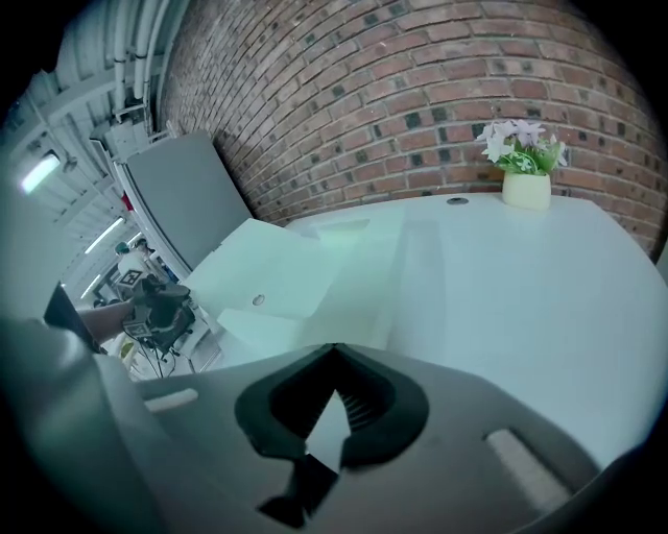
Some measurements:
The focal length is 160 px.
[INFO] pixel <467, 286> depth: 0.17 meters
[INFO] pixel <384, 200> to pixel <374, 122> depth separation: 0.16 meters
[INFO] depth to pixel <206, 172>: 0.66 meters
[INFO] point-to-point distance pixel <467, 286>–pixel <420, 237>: 0.14 meters
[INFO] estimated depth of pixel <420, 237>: 0.29 meters
